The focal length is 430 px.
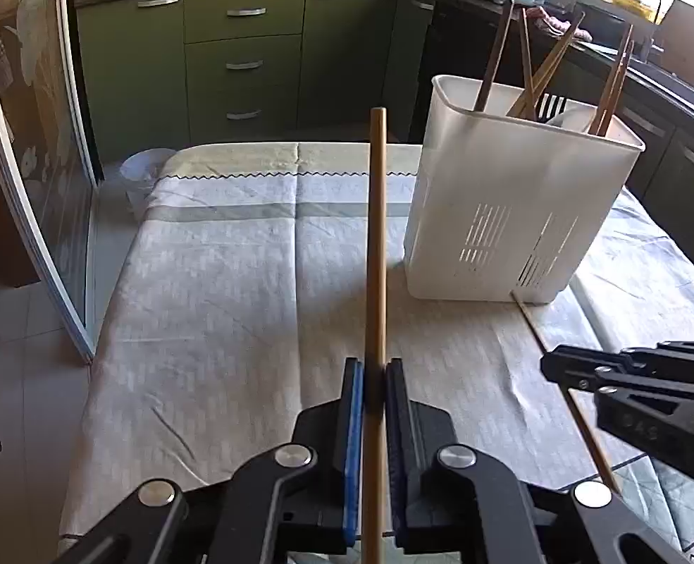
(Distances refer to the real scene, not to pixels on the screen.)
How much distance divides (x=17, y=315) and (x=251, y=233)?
1224 millimetres

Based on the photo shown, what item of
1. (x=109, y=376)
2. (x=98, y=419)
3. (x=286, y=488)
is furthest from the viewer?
(x=109, y=376)

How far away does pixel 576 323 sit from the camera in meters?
0.327

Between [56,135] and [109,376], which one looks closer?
[109,376]

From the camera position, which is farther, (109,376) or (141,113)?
(141,113)

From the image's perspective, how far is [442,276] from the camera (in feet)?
1.026

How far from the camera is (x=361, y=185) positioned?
1.432ft

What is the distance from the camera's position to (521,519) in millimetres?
61

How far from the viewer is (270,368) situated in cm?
27.8

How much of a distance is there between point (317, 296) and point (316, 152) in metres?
0.218

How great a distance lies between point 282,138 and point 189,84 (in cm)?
50.3

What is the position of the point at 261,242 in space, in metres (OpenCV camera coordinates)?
(-0.073, -0.033, 0.363)

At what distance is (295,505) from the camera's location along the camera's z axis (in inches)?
2.90

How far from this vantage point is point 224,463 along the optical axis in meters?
0.228

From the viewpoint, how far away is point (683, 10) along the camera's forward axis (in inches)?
35.85

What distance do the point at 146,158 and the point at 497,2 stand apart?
1.400m

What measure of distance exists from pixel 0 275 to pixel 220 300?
1.448 meters

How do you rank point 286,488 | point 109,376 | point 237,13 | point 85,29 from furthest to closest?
point 237,13
point 85,29
point 109,376
point 286,488

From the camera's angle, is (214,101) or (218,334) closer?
(218,334)

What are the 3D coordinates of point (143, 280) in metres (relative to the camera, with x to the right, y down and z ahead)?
(-0.162, 0.000, 0.319)

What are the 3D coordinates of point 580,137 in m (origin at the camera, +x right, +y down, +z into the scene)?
(0.138, -0.085, 0.220)

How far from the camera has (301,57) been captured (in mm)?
1589

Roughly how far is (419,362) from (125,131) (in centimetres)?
166.8
